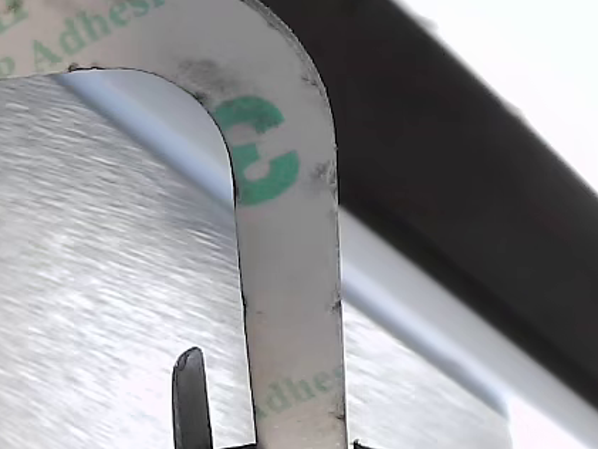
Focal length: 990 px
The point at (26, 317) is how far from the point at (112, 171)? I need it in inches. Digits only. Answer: 1
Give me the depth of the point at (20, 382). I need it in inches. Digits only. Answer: 6
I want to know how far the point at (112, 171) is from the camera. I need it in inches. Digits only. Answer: 6
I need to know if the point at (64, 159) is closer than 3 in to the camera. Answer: no
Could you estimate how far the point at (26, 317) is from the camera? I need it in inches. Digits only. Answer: 6
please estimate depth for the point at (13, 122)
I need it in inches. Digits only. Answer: 5
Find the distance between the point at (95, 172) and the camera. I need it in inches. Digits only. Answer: 6
